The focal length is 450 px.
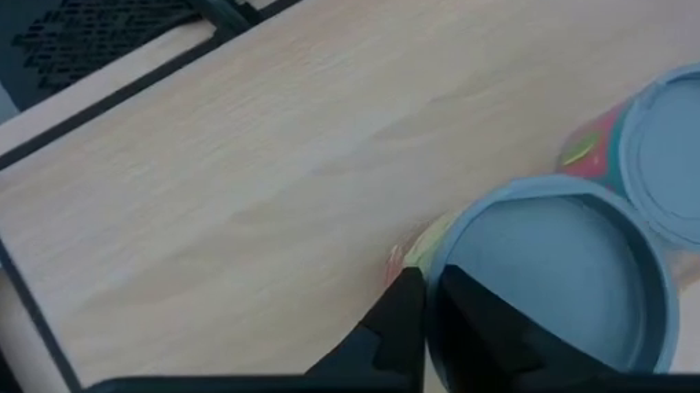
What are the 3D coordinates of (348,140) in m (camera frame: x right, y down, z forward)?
(0.000, -0.024, 0.197)

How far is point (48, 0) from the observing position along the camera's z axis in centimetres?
55.3

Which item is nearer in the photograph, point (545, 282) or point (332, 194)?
point (545, 282)

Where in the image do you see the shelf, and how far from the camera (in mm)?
(222, 191), 196 mm

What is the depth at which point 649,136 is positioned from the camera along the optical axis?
0.460ft

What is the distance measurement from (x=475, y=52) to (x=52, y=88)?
1.712 feet

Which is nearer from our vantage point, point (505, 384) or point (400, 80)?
point (505, 384)

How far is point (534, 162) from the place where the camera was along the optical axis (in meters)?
0.19

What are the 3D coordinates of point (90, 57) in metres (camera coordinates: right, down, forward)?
(-0.296, -0.160, 0.540)

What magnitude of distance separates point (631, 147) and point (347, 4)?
135mm

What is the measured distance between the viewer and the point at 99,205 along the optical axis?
0.20 metres

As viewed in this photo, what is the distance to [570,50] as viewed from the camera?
0.20m

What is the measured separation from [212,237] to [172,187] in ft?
0.09

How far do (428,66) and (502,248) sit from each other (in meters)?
0.11

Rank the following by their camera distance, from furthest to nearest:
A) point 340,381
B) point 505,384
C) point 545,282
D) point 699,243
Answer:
point 699,243 > point 545,282 > point 505,384 > point 340,381

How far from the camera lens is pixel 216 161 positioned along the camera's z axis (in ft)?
0.65

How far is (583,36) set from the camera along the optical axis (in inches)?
7.76

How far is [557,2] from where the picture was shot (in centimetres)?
20.0
